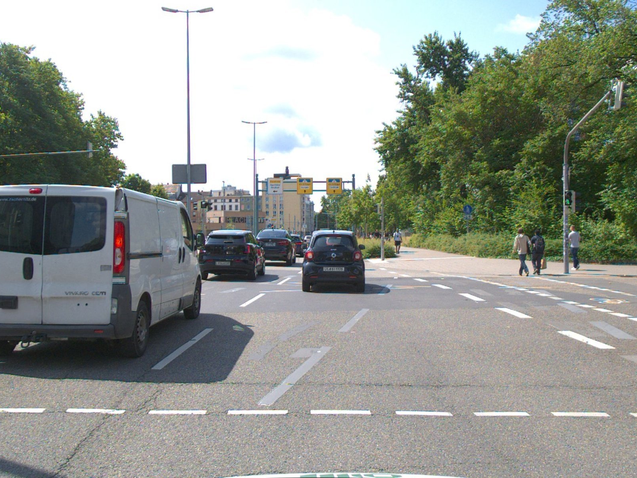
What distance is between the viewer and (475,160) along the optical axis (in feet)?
143

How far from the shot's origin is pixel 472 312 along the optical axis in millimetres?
12285

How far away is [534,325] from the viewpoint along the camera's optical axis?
10.7m

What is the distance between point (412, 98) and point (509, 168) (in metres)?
20.1

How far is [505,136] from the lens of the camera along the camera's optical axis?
38814 millimetres

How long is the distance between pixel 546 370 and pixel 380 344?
7.42 ft

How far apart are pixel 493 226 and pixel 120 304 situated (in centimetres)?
3321

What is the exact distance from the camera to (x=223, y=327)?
405 inches

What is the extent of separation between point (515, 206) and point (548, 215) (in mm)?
3455

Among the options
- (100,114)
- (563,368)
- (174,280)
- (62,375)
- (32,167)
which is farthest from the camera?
(100,114)

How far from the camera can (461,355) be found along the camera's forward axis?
8177 millimetres

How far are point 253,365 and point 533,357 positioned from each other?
356cm

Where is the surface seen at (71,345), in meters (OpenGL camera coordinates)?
(-2.52, -1.04, -6.56)

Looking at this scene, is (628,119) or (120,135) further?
(120,135)

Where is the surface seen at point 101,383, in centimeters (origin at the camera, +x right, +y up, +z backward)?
(-215, -136, -635)

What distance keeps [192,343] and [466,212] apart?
36.3 m

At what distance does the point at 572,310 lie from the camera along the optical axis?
12594 millimetres

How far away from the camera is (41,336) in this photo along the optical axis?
653 cm

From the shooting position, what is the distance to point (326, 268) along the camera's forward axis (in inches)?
637

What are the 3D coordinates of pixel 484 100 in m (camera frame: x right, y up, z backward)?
(10.16, 8.07, -39.33)

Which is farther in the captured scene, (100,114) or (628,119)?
(100,114)

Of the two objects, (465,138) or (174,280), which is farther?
(465,138)

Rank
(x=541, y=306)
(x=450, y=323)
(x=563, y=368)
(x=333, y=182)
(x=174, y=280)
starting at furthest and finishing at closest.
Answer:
1. (x=333, y=182)
2. (x=541, y=306)
3. (x=450, y=323)
4. (x=174, y=280)
5. (x=563, y=368)
